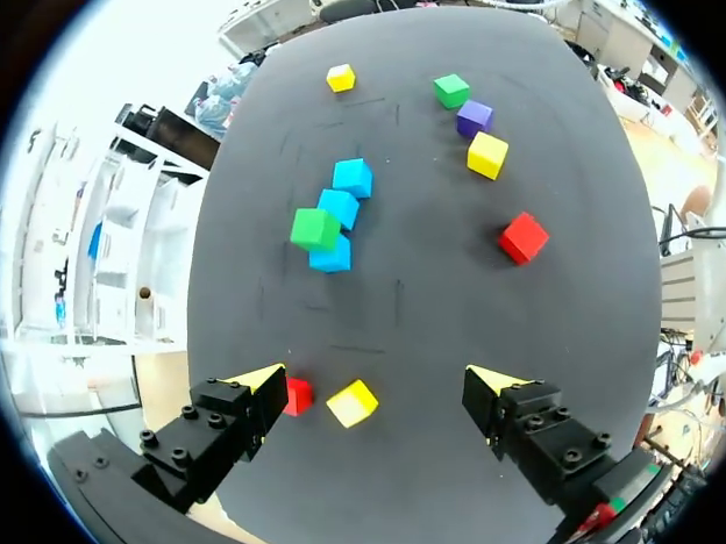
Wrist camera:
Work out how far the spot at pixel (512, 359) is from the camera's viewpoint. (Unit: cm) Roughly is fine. I'd say 18 cm.
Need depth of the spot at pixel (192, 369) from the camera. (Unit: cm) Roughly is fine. The camera is 31 cm from the spot at pixel (192, 369).
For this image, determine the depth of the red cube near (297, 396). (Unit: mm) Looks like 215 mm.
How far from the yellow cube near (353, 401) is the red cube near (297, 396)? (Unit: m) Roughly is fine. approx 0.06 m
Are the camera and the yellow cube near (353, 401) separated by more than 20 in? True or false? false
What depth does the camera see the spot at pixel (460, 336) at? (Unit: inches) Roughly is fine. 8 in from the camera.
